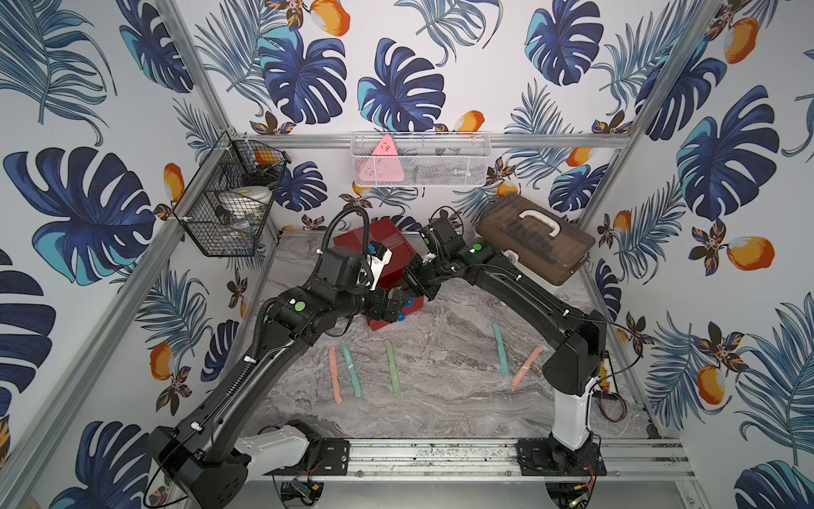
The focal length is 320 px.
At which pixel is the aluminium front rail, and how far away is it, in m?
(370, 458), 0.773 m
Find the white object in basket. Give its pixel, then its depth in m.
(249, 203), 0.820 m
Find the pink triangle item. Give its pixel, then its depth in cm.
(385, 165), 91.7 cm
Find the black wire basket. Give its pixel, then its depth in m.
(226, 208), 0.832 m
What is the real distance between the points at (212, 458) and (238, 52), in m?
0.884
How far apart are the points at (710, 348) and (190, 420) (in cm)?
99.5
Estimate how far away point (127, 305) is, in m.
0.573
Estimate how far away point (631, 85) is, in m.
0.848
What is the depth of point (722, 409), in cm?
67.5
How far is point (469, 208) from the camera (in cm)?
120.0
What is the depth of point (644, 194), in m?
0.886
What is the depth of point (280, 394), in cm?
85.9
